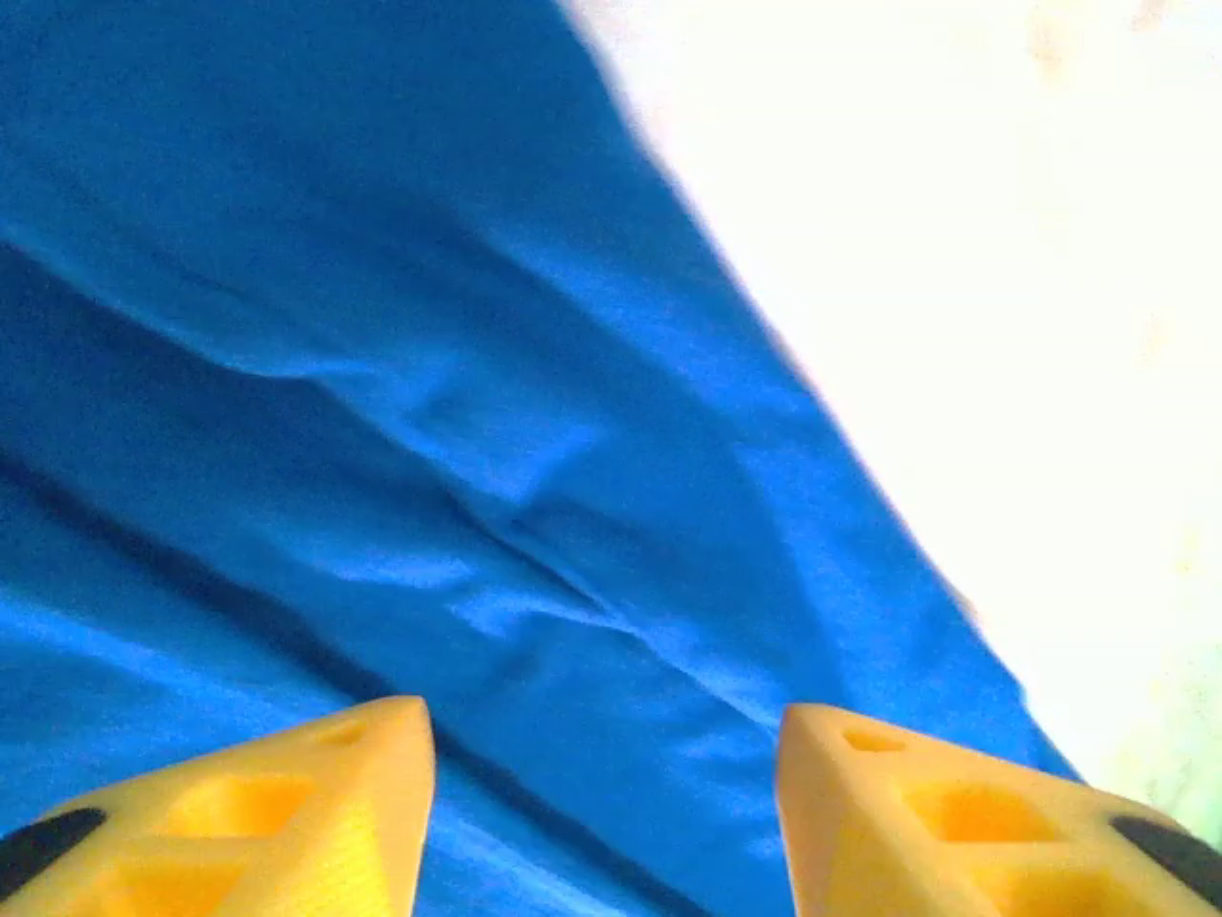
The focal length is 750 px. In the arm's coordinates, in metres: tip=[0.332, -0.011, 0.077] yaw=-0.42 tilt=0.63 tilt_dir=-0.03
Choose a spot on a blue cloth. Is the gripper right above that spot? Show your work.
Blue cloth: at (478, 478)
Where the gripper would land: (424, 581)
Gap right in the picture ~ 0.012 m
Gap up in the picture ~ 0.018 m
Picture right, in the arm's axes = (cos(yaw), sin(yaw)) = (cos(-0.42), sin(-0.42)) = (0.913, -0.408)
Picture up, in the arm's axes = (-sin(yaw), cos(yaw)) = (0.408, 0.913)
Move = gap right * picture right + gap up * picture up = 0.012 * (0.913, -0.408) + 0.018 * (0.408, 0.913) = (0.018, 0.012) m
Target = tip + move = (0.332, -0.011) + (0.018, 0.012) = (0.350, 0.001) m
Length of the move = sqrt(0.018**2 + 0.012**2) = 0.022 m
Lined up (within 0.02 m)? 0.022 >= 0.02, so no
